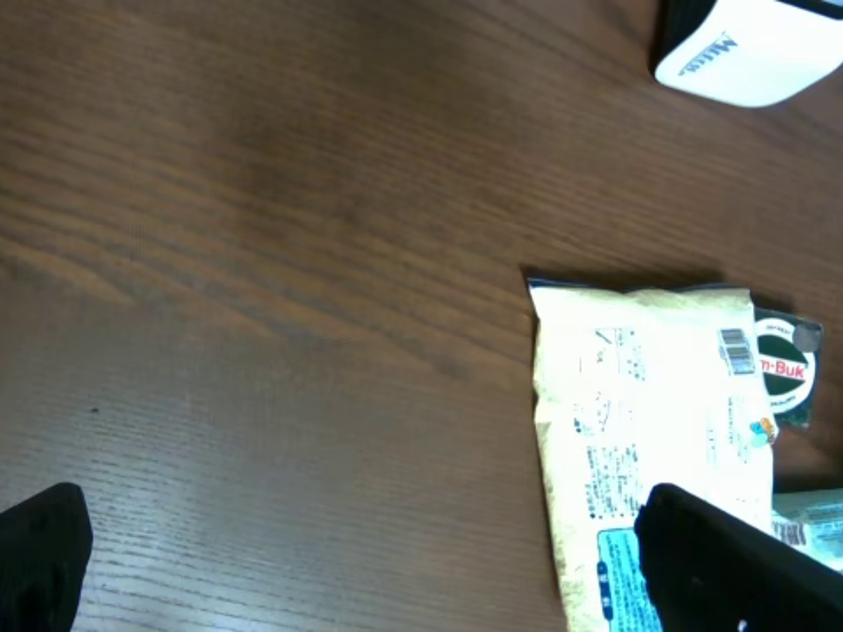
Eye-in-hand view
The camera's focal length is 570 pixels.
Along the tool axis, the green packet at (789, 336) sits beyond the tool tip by 22.4 cm.
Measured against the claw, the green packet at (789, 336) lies right.
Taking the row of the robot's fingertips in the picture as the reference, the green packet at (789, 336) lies above it.
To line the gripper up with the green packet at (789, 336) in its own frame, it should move 25.3 cm to the right and 8.4 cm down.
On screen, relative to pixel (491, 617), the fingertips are higher.
